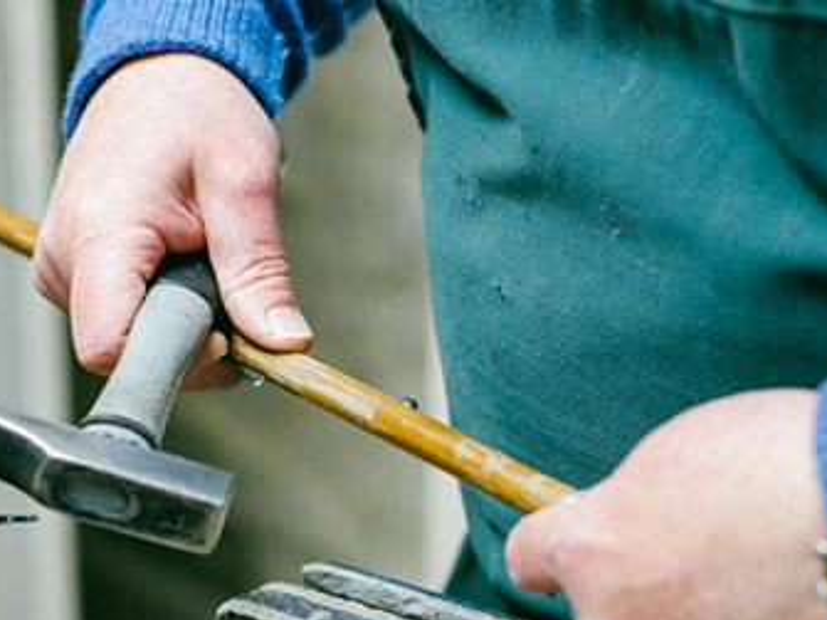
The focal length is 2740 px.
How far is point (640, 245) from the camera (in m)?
0.924
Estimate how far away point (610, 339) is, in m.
0.942
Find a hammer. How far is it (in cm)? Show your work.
Location: (112, 431)
Edges: (18, 487), (218, 312)
Span in pixels = √((218 - 18)² + (487 - 312)²) = 266 px
Real span ≈ 8.4 cm
Depth = focal length · real span / span in pixels = 2740 · 8.4 / 266 = 86.5 cm
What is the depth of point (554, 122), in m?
0.938
